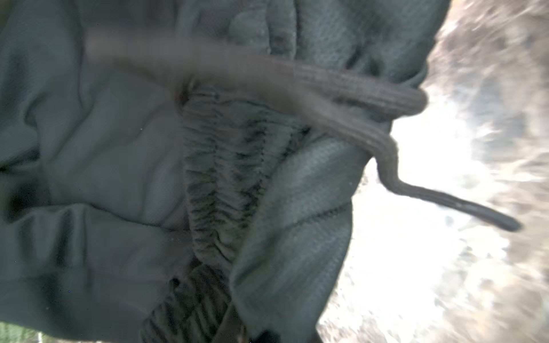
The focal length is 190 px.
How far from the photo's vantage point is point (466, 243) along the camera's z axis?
102mm

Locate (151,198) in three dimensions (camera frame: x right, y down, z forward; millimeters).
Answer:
(-80, 18, 129)

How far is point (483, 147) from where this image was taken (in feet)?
0.329

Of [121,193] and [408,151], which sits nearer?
[408,151]

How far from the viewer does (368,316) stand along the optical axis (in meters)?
0.112

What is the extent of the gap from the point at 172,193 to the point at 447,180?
0.532ft

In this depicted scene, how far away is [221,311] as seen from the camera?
7.7 cm

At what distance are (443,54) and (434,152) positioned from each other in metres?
0.051

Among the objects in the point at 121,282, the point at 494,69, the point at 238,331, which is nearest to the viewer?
the point at 238,331

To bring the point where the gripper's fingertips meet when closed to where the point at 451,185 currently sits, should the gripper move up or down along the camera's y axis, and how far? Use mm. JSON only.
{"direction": "up", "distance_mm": 43}

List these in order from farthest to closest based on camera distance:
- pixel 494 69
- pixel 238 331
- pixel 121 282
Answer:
pixel 121 282
pixel 494 69
pixel 238 331

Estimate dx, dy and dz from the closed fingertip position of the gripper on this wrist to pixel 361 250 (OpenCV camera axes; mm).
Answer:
(54, -6, 18)

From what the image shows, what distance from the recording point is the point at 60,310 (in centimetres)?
12.4

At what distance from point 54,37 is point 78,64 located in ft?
0.084

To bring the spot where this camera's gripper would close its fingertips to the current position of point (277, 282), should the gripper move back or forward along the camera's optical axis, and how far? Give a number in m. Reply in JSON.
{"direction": "back", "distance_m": 0.032}

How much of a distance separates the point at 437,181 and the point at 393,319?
0.077 metres

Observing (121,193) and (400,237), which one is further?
(121,193)

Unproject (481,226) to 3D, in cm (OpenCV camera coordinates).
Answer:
(11.0, 2.8, 10.0)

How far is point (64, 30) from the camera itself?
0.459 ft

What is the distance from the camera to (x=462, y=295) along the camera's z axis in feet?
0.334

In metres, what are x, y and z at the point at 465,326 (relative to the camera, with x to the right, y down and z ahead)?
(0.104, 0.077, 0.101)

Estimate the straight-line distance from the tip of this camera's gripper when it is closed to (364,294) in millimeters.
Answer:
60

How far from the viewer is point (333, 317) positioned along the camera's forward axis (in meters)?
0.116

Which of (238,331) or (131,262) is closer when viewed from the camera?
(238,331)

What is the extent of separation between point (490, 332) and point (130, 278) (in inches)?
8.07

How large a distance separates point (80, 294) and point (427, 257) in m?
0.218

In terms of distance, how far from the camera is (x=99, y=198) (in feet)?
0.446
